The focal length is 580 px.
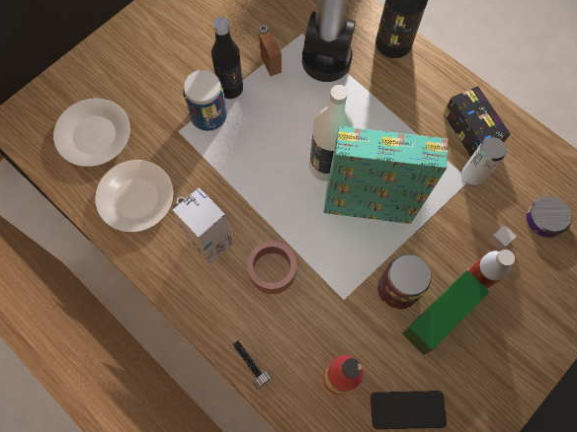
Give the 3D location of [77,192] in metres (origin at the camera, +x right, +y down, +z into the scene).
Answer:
(-0.464, -0.051, 1.266)

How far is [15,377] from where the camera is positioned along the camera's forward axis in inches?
78.58

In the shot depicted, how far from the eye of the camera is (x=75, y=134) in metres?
1.31

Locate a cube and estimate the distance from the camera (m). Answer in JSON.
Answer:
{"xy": [502, 238], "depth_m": 1.207}

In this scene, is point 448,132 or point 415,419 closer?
point 415,419

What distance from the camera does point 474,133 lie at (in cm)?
125.0

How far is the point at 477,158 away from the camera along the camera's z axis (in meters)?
1.19

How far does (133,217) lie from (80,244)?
3.378 ft

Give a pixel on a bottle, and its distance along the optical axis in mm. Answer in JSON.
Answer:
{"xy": [406, 0], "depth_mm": 1210}

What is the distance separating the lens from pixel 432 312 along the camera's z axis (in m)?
1.11

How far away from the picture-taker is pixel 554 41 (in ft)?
8.21

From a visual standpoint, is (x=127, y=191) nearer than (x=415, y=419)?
No

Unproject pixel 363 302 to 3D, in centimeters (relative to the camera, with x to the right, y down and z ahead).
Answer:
(15.3, 17.7, 119.2)

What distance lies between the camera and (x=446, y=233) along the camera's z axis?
4.087 feet

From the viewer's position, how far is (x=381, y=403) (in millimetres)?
1116

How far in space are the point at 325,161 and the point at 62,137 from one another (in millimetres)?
597

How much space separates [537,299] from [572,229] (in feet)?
0.59

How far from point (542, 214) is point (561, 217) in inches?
1.52

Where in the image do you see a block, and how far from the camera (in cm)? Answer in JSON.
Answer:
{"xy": [446, 313], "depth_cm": 111.2}
